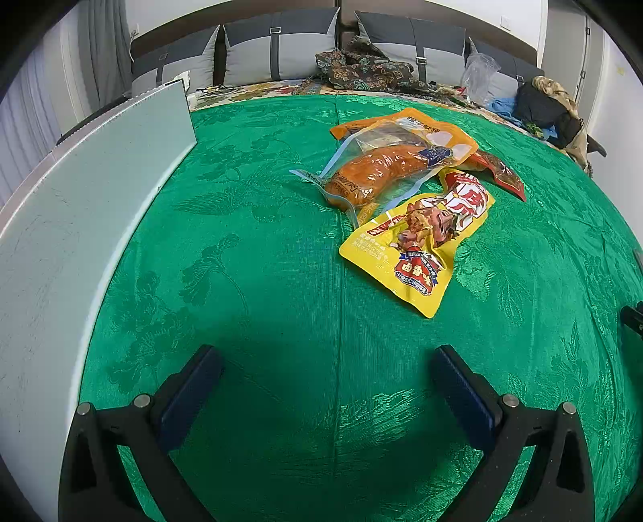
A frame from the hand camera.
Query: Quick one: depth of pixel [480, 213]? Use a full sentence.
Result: From the viewpoint of this photo, pixel [480, 213] is 0.158 metres away.
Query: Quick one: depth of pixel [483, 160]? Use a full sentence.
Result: From the viewpoint of this photo, pixel [483, 160] is 0.198 metres away.
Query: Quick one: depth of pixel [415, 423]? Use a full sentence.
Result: From the viewpoint of this photo, pixel [415, 423] is 0.092 metres away.
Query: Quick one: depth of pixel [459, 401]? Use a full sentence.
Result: From the viewpoint of this photo, pixel [459, 401] is 0.076 metres away.
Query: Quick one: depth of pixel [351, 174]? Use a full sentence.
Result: From the viewpoint of this photo, pixel [351, 174] is 0.170 metres away.
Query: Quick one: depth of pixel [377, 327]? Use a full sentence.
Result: From the viewpoint of this photo, pixel [377, 327] is 0.121 metres away.
